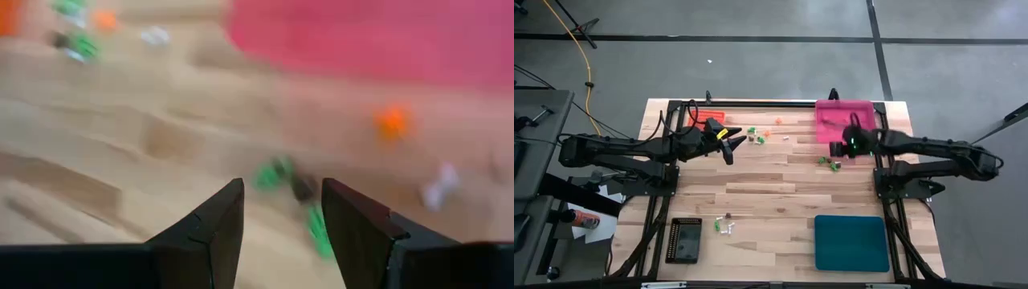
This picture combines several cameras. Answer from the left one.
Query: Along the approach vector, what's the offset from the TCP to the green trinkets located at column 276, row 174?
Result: 8.5cm
